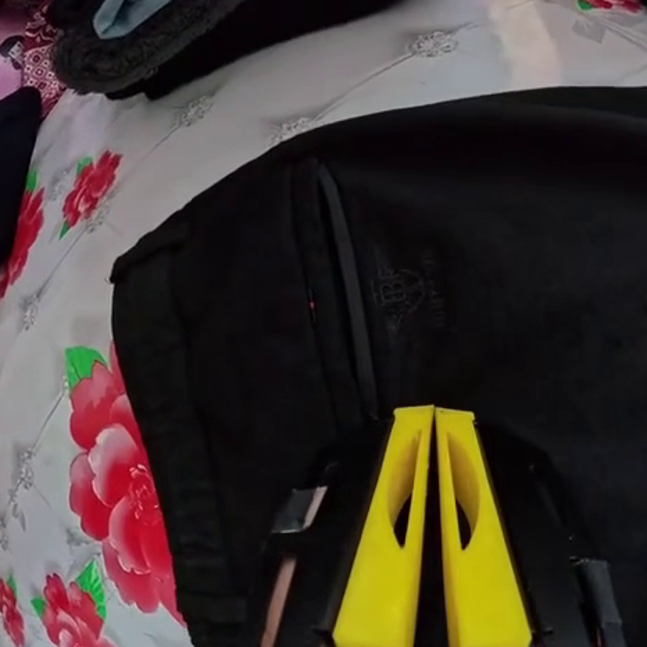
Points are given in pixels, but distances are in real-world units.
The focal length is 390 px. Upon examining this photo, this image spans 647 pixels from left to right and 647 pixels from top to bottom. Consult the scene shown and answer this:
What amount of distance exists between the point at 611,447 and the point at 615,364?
0.039 m

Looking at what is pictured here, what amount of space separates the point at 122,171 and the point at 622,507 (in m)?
0.442

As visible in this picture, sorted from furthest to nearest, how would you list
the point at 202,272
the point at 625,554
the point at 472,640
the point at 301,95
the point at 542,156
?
1. the point at 301,95
2. the point at 202,272
3. the point at 542,156
4. the point at 625,554
5. the point at 472,640

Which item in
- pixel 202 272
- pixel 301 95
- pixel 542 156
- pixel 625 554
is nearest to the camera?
pixel 625 554

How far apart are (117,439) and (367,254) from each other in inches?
8.29

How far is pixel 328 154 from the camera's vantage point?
20.7 centimetres

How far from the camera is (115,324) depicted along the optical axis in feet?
0.753

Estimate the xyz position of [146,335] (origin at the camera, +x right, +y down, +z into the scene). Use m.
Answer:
(-0.102, 0.003, 0.219)

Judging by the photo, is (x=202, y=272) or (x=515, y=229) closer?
(x=515, y=229)

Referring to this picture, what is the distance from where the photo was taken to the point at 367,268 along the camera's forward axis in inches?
7.47

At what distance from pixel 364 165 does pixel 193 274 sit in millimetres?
106

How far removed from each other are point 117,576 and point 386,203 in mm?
307

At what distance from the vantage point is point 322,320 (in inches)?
7.23

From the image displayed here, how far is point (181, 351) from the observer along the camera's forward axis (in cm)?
21.5

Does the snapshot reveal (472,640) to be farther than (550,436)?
No

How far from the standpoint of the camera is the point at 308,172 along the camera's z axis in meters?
0.204

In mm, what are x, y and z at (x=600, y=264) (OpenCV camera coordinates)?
(125, -34, 152)

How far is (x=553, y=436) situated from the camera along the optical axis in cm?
14.3

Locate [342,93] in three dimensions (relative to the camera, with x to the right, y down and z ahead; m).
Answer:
(0.004, -0.163, 0.261)

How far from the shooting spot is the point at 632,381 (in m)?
0.135

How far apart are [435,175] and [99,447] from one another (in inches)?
11.15

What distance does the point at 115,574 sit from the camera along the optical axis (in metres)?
0.238

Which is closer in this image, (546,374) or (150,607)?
(546,374)
